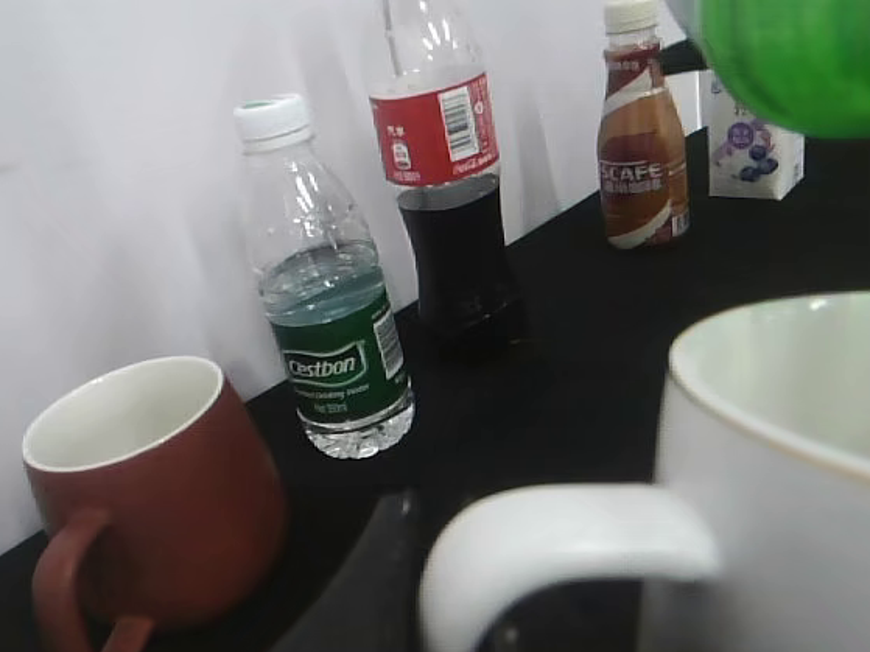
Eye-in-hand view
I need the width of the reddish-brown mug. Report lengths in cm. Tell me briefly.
That'd be about 8.4 centimeters.
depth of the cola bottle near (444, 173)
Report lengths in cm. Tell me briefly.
Approximately 35.4 centimeters.
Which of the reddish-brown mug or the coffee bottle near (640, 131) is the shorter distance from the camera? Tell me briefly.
The reddish-brown mug is in front.
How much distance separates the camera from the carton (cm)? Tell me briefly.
The carton sits about 50.2 centimeters away.
